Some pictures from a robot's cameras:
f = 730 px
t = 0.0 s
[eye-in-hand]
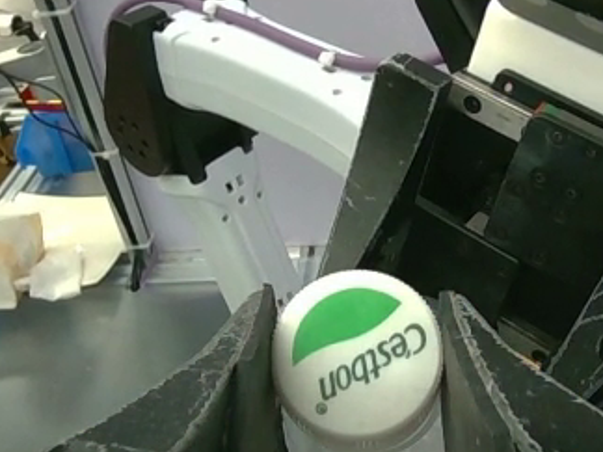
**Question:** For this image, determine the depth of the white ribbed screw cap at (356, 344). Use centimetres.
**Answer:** I'd say 13.2 centimetres.

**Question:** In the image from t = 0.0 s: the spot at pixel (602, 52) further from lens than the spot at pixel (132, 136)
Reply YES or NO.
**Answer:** NO

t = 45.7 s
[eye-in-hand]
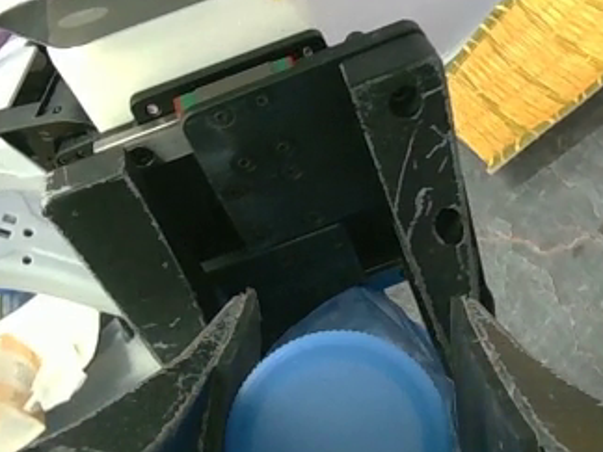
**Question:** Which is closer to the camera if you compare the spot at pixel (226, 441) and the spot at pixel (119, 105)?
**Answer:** The spot at pixel (226, 441).

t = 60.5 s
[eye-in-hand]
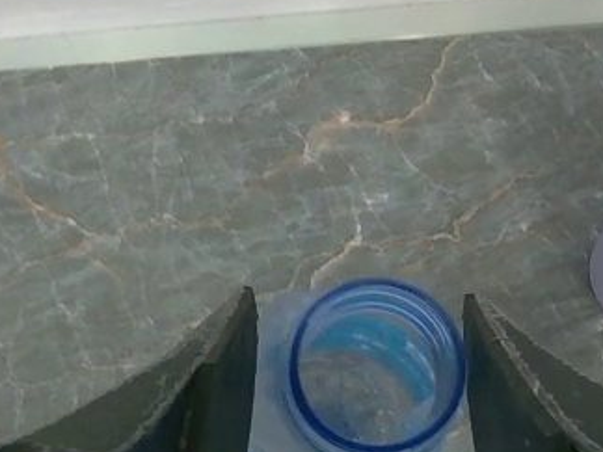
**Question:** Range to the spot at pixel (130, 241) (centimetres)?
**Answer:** The depth is 35.7 centimetres.

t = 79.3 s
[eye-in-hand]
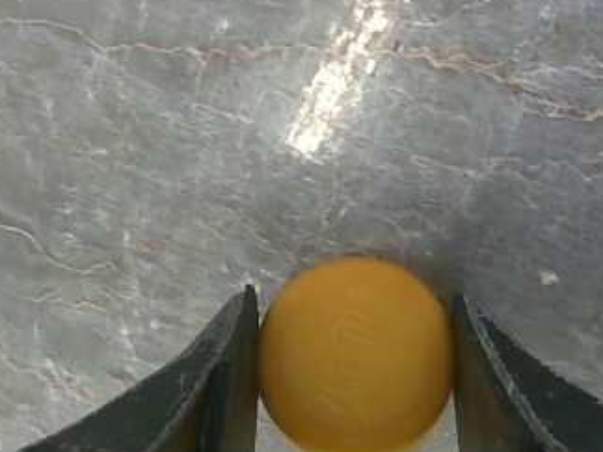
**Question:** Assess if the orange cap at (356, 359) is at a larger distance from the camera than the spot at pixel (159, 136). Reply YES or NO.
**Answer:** NO

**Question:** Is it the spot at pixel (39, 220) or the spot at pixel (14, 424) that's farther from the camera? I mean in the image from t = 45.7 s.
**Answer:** My answer is the spot at pixel (14, 424).

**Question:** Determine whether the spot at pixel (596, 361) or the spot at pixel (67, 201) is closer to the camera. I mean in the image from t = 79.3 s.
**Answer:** Pretty sure it's the spot at pixel (596, 361).

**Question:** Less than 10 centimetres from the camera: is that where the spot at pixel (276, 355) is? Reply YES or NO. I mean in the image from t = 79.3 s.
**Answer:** NO

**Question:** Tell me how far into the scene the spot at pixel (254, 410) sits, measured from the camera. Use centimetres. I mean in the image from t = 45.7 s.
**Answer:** That's 10.2 centimetres.

